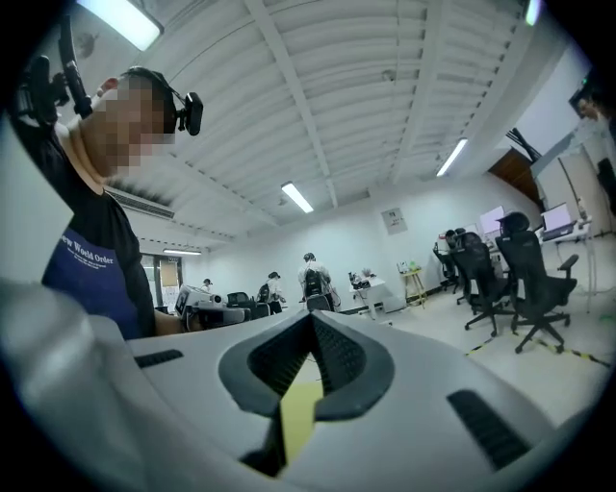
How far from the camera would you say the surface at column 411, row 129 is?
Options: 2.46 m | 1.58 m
1.58 m
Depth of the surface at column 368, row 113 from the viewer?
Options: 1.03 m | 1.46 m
1.46 m
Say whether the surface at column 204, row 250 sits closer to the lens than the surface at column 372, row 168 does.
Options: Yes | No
No
